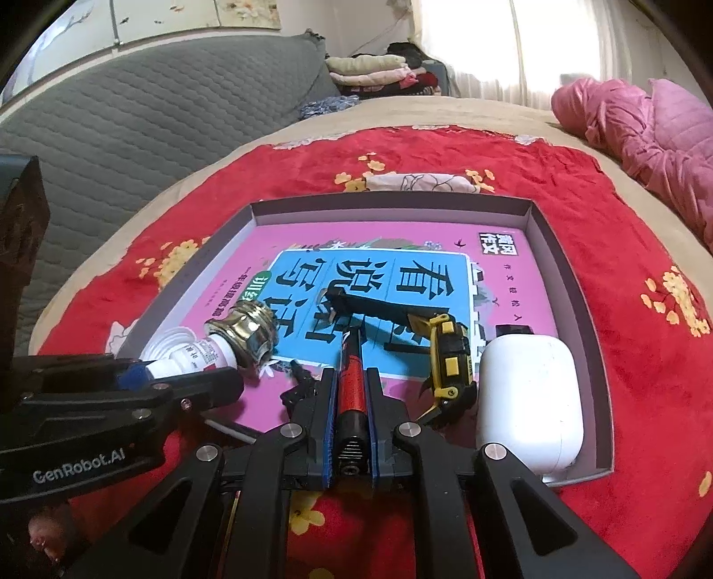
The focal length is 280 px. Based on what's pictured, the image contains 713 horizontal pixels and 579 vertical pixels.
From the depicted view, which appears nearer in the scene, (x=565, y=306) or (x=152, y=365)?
(x=152, y=365)

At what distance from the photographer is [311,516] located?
105 millimetres

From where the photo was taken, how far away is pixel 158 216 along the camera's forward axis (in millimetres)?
456

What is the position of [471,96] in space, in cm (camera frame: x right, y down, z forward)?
(112.0, -195.4, 184.1)

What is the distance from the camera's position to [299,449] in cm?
7.4

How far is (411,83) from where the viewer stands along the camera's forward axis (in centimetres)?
132.3

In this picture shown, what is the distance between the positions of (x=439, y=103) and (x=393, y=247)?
1.19 m

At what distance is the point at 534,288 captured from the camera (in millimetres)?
165

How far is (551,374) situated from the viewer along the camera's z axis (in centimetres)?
8.1

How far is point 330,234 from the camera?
258 millimetres

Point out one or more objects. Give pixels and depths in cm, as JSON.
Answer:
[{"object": "white earbud case", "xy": [528, 401], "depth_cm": 7.8}]

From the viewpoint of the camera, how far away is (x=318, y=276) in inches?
8.43

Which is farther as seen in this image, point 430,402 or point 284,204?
point 284,204

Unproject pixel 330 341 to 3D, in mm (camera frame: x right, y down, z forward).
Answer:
(-13, 22, 168)

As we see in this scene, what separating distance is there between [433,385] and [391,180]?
27.0 centimetres

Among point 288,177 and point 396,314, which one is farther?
point 288,177

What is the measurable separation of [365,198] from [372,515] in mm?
251

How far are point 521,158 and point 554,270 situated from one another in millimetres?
341
